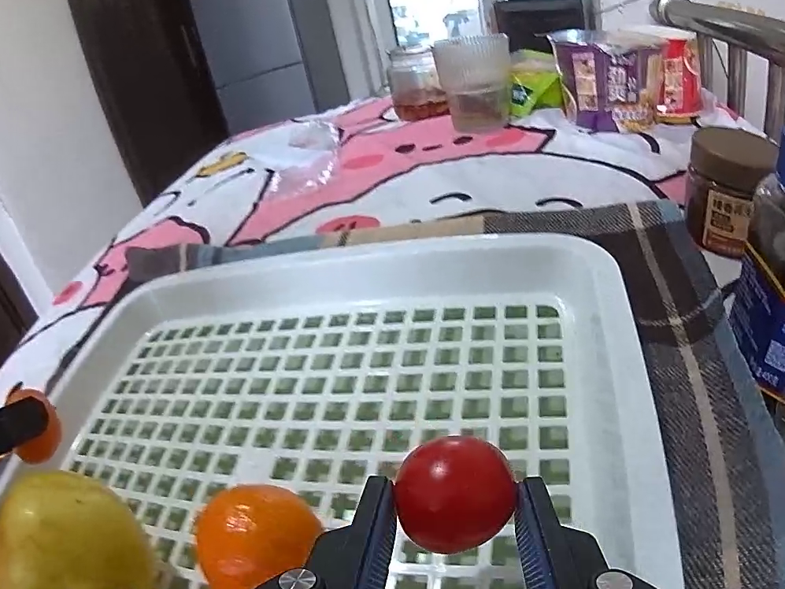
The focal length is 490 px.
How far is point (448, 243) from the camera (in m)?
0.252
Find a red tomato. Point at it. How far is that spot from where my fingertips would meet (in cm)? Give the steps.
Where the fingertips would meet: pixel (453, 499), depth ~ 12.9 cm
Red tomato: pixel (456, 492), depth ~ 11.0 cm
Forward = object depth - fingertip depth = 11.0 - 12.9 = -1.9 cm
Right of the fingertips ~ 0.1 cm
Down from the fingertips ~ -0.7 cm
Total distance = sqrt(forward**2 + right**2 + down**2) = sqrt((-1.9)**2 + 0.1**2 + (-0.7)**2) = 2.0 cm
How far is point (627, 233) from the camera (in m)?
0.293
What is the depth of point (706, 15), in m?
0.545
